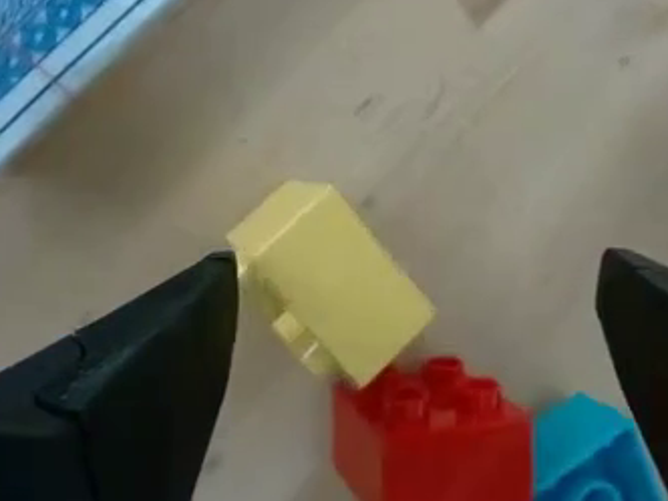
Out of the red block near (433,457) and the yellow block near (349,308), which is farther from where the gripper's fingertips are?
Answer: the red block
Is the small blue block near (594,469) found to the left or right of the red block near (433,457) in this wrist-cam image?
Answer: right
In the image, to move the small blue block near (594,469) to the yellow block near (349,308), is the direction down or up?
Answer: up
